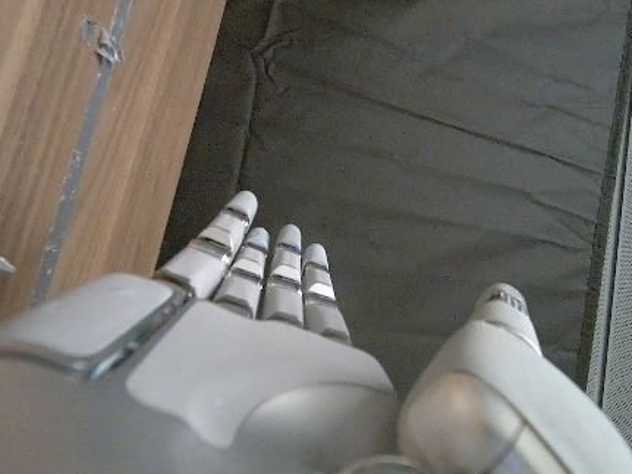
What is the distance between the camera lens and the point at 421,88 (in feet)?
2.01

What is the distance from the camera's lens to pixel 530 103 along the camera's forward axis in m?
0.66

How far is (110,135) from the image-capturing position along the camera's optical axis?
29.0cm

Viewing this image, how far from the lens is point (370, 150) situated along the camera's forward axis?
1.923ft

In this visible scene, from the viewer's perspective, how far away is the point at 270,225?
21.50 inches

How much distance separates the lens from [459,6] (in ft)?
2.08

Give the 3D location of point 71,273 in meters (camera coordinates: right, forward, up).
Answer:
(-0.202, 0.278, -0.028)

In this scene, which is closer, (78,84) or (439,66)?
(78,84)

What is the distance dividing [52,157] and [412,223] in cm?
51.5

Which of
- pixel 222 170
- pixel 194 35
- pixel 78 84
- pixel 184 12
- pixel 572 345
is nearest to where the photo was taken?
pixel 78 84

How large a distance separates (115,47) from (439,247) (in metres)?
0.54

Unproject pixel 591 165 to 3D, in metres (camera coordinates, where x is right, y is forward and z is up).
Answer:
(0.597, 0.683, 0.144)

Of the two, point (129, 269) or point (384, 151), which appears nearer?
point (129, 269)

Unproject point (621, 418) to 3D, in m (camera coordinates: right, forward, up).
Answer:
(1.099, 1.118, -0.605)

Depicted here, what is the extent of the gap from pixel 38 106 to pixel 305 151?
39.4 centimetres

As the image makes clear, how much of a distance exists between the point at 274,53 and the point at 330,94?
0.366 ft

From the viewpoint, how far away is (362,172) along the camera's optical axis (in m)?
0.58

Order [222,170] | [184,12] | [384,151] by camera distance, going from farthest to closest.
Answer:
1. [384,151]
2. [222,170]
3. [184,12]

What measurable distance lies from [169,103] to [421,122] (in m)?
0.43

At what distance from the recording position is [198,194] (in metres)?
0.53

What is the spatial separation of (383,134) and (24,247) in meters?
0.52

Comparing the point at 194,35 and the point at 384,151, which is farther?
the point at 384,151

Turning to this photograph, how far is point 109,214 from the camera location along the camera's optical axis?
0.32 meters
